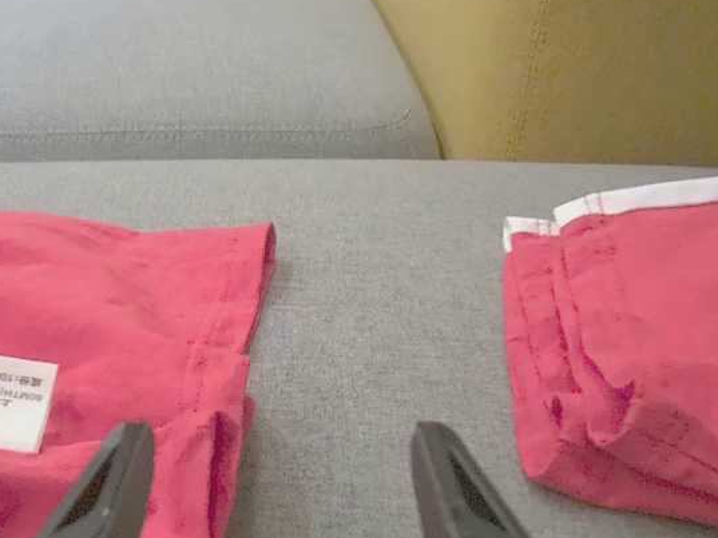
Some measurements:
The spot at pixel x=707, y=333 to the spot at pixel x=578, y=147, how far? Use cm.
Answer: 35.0 cm
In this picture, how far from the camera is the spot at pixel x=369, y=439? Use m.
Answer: 0.195 m
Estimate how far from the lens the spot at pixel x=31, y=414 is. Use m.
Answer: 0.158 m
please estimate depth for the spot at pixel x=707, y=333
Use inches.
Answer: 8.3 in
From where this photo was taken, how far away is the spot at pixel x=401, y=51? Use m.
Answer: 0.822 m
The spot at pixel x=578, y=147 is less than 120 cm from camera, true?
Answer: Yes
